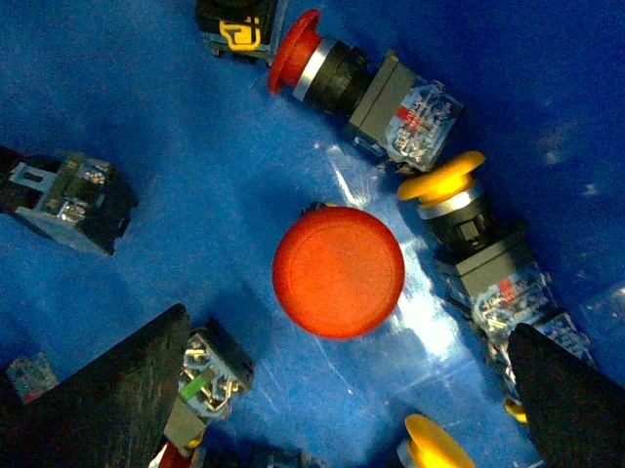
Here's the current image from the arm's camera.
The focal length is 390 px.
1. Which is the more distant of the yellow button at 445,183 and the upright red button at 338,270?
The yellow button.
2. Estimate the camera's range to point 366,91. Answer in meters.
0.148 m.
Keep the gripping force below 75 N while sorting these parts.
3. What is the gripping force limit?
The gripping force must stay below 75 N.
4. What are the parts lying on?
a blue surface
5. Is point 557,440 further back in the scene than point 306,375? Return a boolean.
False
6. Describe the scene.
Several push buttons and dark switch parts are scattered across a shiny surface. Some buttons have red caps and others have yellow ones. Two dark gripper fingers reach in from the lower corners.
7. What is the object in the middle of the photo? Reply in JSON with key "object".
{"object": "red push button"}
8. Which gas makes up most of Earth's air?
nitrogen
